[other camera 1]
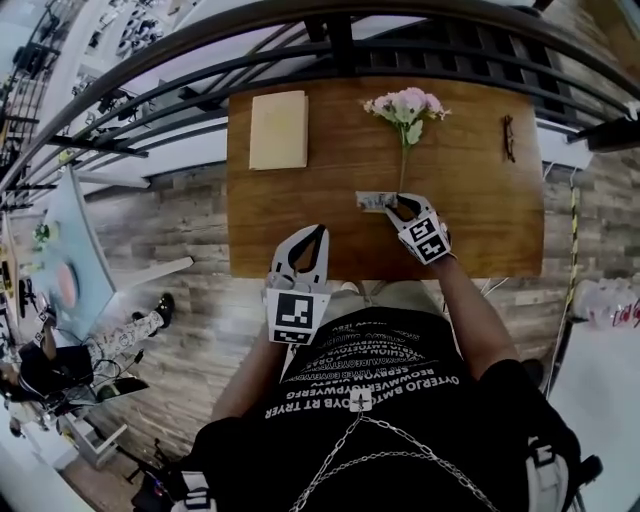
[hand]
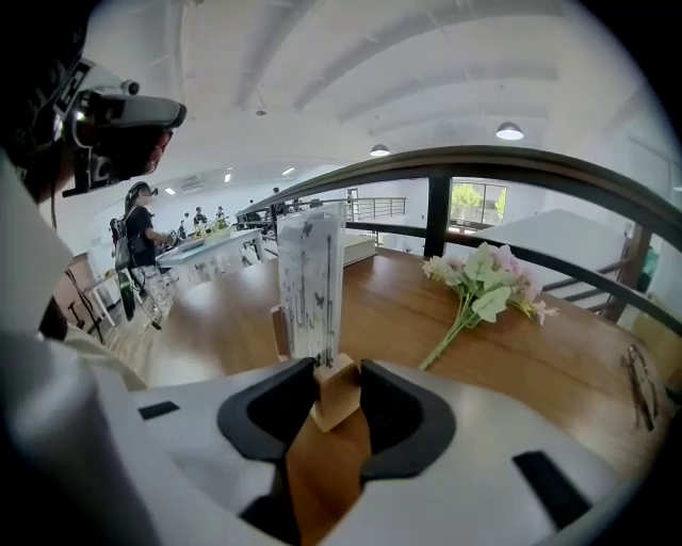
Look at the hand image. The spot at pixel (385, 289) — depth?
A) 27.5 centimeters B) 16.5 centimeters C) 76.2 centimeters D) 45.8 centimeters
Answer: A)
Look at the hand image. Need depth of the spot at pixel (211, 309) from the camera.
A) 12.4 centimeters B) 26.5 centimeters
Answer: B)
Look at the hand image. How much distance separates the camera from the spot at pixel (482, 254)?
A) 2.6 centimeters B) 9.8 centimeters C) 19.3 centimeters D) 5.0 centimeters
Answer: C)
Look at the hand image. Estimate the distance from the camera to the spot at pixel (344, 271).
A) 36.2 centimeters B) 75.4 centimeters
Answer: A)
